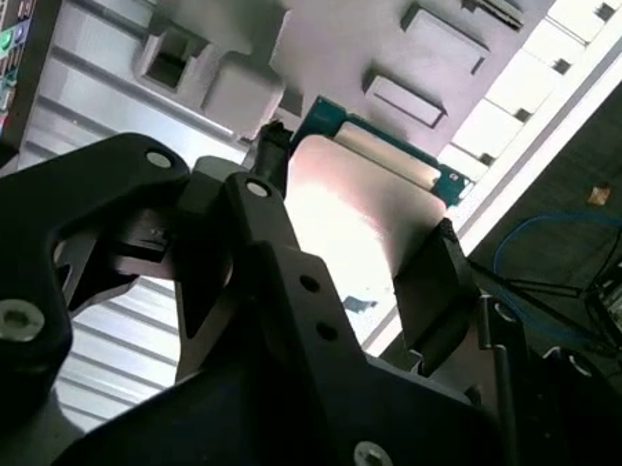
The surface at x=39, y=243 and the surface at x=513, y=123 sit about 36.8cm from each other.
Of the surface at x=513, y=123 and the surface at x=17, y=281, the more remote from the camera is the surface at x=513, y=123.
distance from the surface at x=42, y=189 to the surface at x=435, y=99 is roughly 32.3cm
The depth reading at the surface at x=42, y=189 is 8.7cm.
